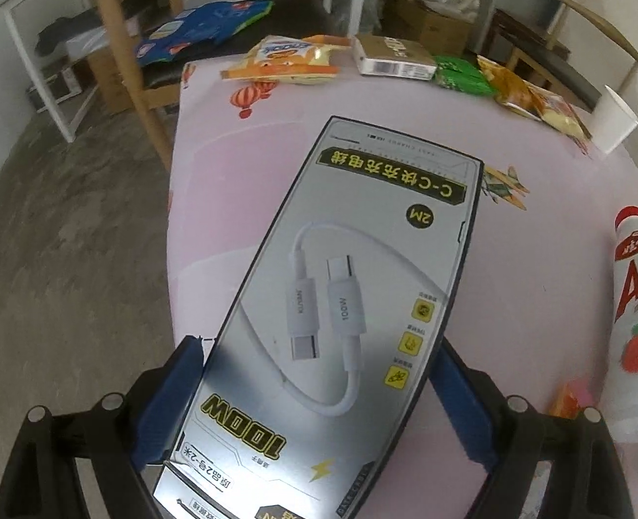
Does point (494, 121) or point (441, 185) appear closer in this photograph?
point (441, 185)

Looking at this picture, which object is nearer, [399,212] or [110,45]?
[399,212]

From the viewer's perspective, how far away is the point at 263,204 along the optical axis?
167mm

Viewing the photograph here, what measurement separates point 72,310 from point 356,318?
799 mm

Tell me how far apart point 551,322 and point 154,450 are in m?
0.208

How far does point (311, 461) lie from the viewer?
0.265ft

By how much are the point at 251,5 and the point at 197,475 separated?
0.663 m

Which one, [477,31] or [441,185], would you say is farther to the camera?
[477,31]

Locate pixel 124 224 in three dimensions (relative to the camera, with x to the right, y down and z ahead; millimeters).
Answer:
(-520, -95, 683)

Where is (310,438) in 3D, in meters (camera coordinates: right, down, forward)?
(-0.002, 0.057, 0.084)

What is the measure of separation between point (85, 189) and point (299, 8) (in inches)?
32.00

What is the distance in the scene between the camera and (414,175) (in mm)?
112

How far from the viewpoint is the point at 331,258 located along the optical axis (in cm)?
10.7

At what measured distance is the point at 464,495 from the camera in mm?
99

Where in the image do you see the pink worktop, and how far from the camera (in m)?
(555, 205), 0.191 m

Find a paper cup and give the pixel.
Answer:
(613, 119)

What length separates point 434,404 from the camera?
0.122m

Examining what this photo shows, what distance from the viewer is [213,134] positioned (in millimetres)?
204

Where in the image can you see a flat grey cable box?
[339, 318]

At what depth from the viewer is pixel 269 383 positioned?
0.095 m
